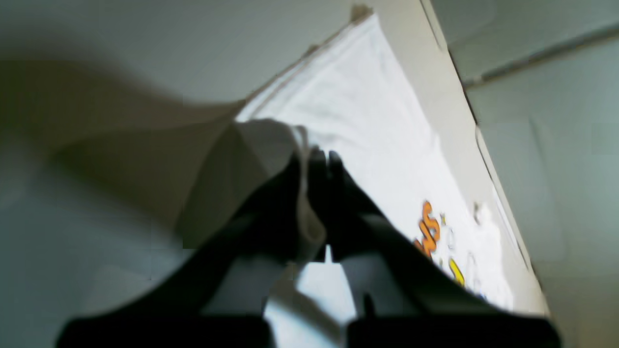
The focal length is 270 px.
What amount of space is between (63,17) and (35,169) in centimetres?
7.5

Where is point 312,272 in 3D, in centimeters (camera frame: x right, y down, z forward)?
(0.3, 7.4, 19.9)

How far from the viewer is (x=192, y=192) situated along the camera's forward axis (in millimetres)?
152

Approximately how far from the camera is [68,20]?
130 millimetres

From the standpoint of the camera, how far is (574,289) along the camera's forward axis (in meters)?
0.713

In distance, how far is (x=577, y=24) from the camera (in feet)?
1.457

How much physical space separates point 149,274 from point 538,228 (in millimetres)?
876

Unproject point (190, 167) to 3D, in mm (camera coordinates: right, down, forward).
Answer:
(-68, -4, 154)

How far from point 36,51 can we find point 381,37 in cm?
33.3

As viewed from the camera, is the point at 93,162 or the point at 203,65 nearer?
the point at 93,162

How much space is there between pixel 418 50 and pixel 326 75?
252 mm

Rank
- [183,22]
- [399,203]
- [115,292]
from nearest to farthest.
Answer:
[115,292]
[183,22]
[399,203]

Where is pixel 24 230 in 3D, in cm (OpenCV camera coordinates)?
(-11.4, 2.3, 10.6)

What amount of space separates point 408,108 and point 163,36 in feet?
0.980

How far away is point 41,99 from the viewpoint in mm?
117

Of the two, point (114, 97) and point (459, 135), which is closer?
point (114, 97)

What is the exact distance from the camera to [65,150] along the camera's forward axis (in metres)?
0.119

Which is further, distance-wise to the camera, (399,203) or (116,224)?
(399,203)

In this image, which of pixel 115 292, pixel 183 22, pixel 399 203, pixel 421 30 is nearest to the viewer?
pixel 115 292

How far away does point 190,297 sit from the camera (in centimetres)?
5.2

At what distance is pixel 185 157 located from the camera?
0.153 m

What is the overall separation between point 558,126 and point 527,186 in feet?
0.533

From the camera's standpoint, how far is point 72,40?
0.424ft
